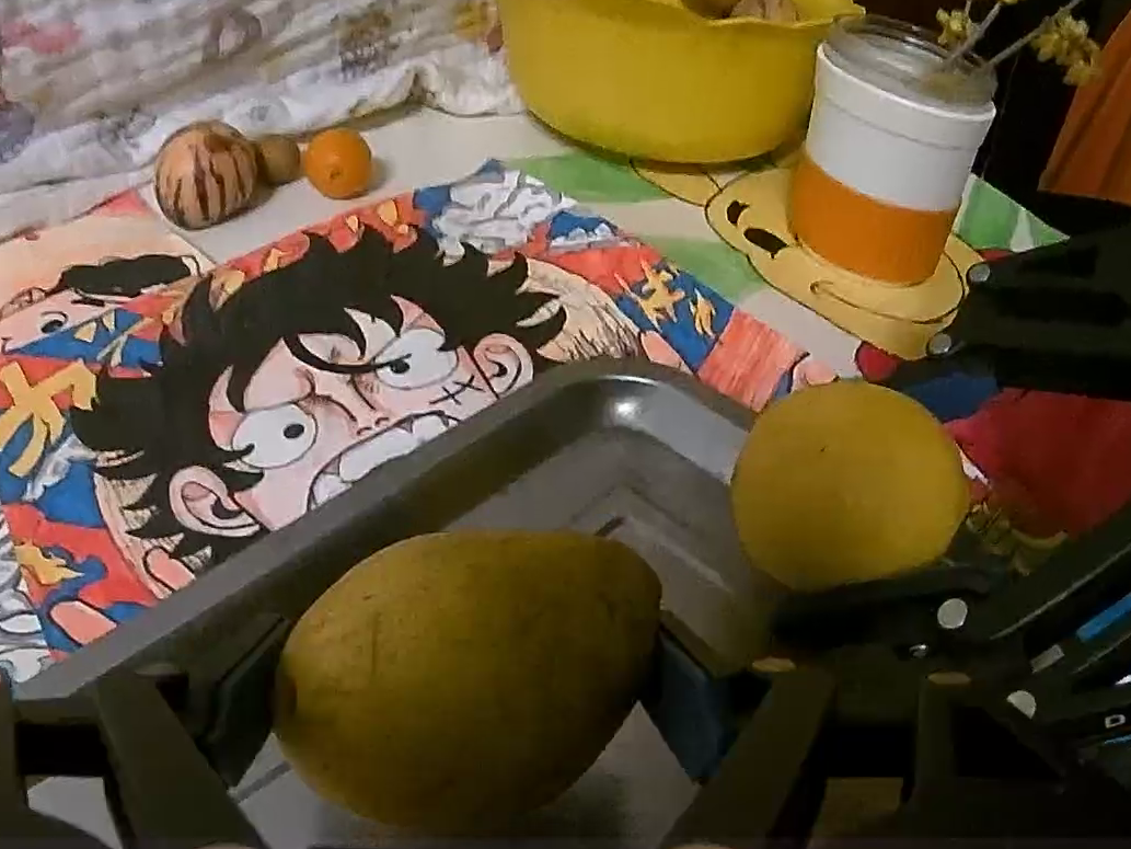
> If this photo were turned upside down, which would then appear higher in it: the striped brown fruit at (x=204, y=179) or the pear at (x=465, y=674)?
the pear
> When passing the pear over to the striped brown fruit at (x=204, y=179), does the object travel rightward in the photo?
no
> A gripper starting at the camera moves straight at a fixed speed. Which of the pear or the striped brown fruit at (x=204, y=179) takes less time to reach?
the pear
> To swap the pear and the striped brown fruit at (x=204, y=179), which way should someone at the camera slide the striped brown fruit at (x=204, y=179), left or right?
right
